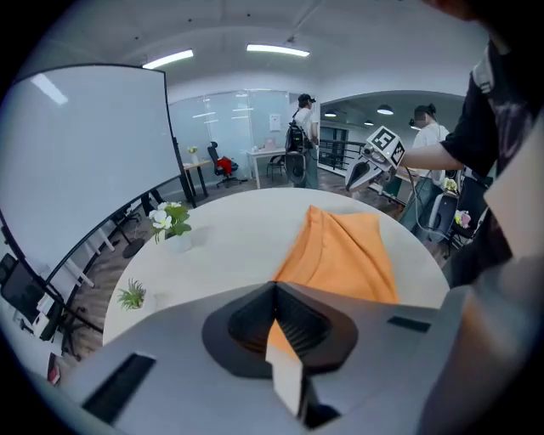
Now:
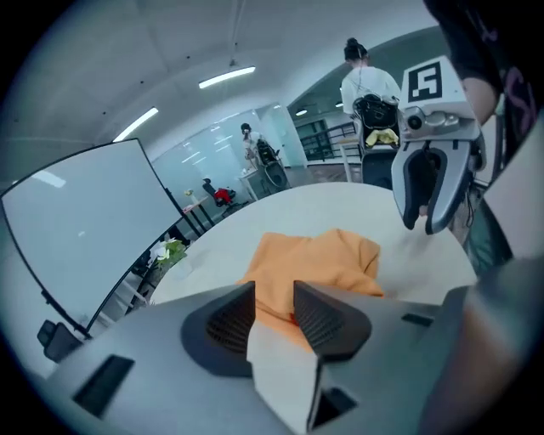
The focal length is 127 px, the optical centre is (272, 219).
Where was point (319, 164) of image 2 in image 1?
[328, 170]
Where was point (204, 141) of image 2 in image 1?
[225, 103]
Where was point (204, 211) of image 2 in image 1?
[200, 175]
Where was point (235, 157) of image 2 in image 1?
[250, 131]
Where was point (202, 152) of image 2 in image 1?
[218, 114]
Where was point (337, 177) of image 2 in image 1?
[342, 190]
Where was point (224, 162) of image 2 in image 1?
[238, 132]
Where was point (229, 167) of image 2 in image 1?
[240, 139]
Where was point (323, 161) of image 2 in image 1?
[333, 169]
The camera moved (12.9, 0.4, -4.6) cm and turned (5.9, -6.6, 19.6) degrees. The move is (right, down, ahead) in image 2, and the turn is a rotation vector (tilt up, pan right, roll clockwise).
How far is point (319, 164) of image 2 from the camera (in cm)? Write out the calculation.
Match in image 1: (328, 170)
Lens distortion: small
Without the rotation = (328, 170) rotated by (-5.9, 6.6, -19.6) degrees = (325, 164)
Disparity in x = 325 − 319 = 6 px, too small to triangulate
Depth ≈ 372.6 cm
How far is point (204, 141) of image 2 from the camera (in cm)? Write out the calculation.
Match in image 1: (225, 103)
Lens distortion: too large to triangulate
Depth ≈ 294.0 cm
